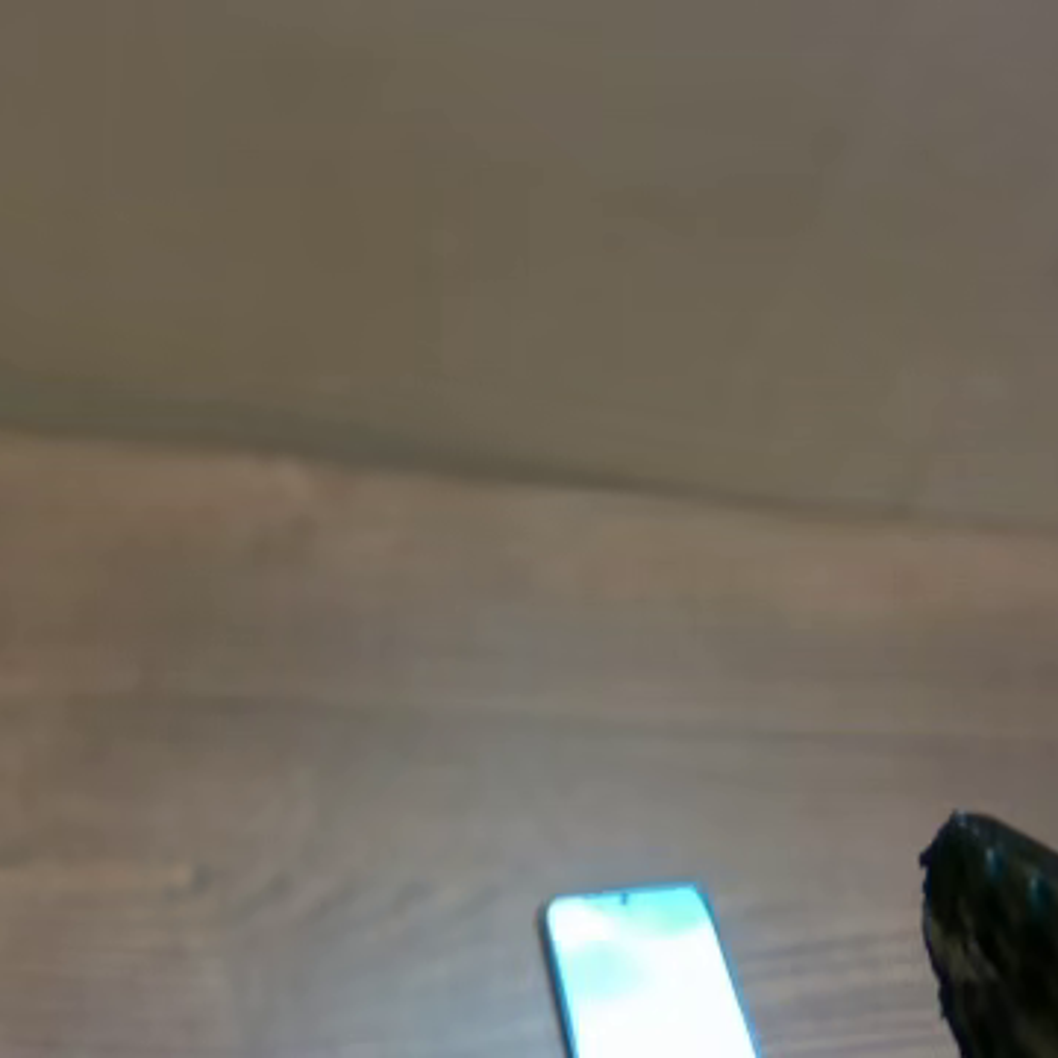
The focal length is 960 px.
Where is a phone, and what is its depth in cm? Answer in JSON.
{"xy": [633, 941], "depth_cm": 40.2}
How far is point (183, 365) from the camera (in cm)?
52.1
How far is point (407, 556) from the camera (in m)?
0.542
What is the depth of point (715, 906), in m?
0.426
